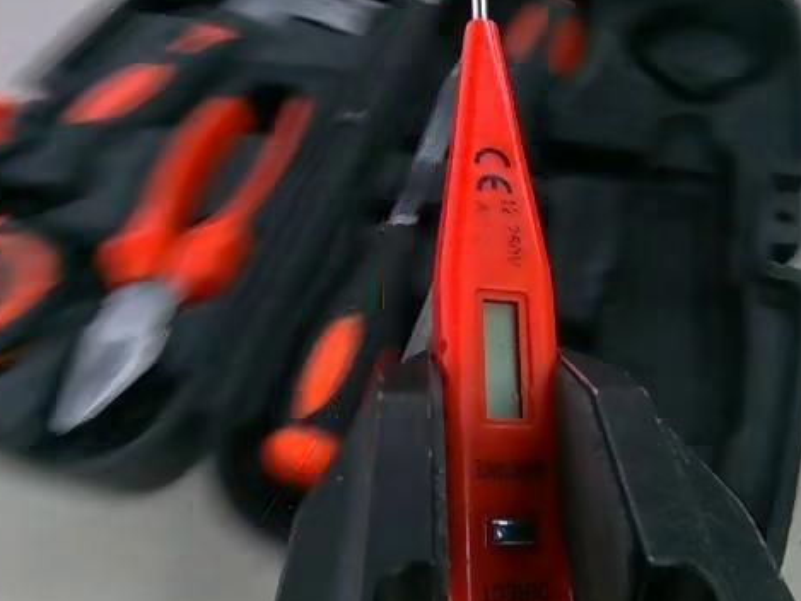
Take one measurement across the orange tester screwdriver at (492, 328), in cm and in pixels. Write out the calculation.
Actual size ≈ 1.6 cm
Endpoints: (434, 331), (553, 325)
Apparent size = √((553 - 434)² + (331 - 325)²) = 119 px
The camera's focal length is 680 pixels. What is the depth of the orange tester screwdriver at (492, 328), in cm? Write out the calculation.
Depth = focal length · actual size / apparent size = 680 · 1.6 / 119 = 9.1 cm
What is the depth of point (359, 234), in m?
0.213
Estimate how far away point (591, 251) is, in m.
0.199
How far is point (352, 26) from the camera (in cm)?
27.3
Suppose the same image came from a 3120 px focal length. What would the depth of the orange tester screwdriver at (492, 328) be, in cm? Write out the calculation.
Depth = focal length · actual size / apparent size = 3120 · 1.6 / 119 = 41.9 cm
